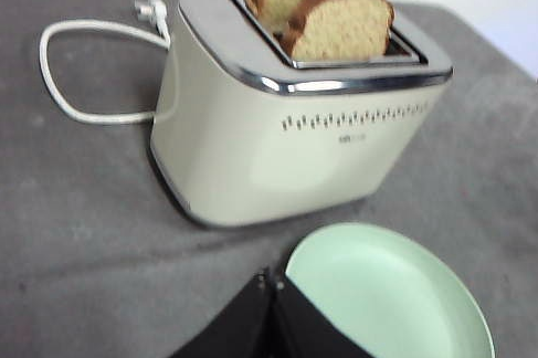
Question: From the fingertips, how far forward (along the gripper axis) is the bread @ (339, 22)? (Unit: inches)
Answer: 12.2 inches.

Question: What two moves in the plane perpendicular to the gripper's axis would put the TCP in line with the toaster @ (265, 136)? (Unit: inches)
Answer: Aligning the claw with the toaster @ (265, 136) in the gripper's frame takes 0.1 inches to the left and 1.1 inches down.

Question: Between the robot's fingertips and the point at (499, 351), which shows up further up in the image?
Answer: The robot's fingertips are further up in the image.

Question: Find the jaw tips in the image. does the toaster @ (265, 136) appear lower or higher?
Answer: The toaster @ (265, 136) is higher in the image.

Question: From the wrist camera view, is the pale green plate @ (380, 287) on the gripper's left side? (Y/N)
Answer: N

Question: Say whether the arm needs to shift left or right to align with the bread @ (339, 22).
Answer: Right, that's it.

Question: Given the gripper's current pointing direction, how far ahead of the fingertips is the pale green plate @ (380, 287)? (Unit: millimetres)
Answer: Close to 303 millimetres.

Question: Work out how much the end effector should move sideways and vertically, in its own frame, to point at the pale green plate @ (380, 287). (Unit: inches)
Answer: Move the gripper 4.2 inches to the right and 7.5 inches down.

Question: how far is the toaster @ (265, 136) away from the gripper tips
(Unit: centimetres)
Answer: It's 26.0 centimetres.

